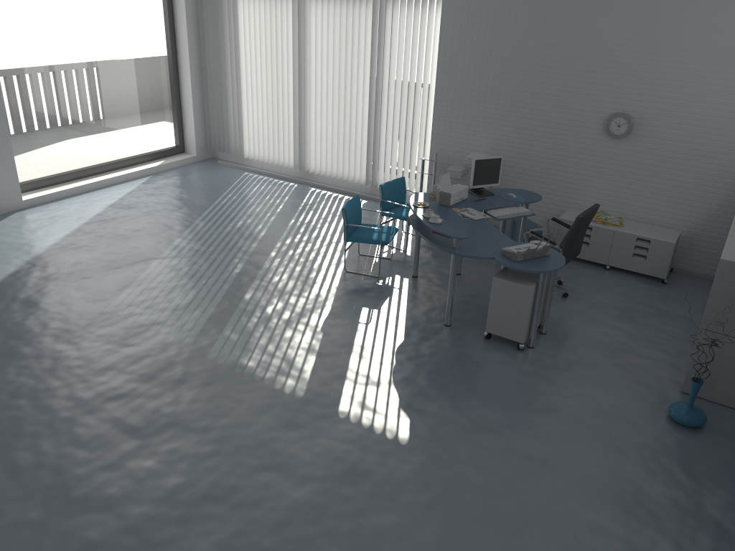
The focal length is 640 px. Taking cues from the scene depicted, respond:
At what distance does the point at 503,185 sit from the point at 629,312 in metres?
2.44

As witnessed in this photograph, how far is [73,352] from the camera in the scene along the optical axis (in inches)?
204

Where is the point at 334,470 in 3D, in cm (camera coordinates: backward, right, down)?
(-406, -21, 124)

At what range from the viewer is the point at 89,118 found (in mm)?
9013

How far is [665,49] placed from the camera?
256 inches

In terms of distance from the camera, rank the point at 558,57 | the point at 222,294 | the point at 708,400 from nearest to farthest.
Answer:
the point at 708,400
the point at 222,294
the point at 558,57

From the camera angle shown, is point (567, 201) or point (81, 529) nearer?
point (81, 529)

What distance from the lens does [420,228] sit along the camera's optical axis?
594 centimetres

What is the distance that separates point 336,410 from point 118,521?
1.61m

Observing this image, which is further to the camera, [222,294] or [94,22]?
[94,22]

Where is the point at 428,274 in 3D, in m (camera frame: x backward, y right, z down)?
(-6.83, 0.65, -0.01)

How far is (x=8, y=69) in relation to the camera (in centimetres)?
791

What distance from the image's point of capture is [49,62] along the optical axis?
328 inches

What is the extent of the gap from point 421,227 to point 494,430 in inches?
85.7

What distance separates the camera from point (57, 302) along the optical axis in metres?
5.94

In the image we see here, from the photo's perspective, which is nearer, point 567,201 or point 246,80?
point 567,201

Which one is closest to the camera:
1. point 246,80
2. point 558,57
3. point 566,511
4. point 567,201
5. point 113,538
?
point 113,538

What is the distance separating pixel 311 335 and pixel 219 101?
5.89 metres

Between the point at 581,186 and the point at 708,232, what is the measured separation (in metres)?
1.42

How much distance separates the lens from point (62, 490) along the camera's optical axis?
12.5 ft

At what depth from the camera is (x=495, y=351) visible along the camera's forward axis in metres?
5.46

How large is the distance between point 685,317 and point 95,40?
818 cm

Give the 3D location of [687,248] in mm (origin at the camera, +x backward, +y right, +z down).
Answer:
(-7036, 3534, -298)
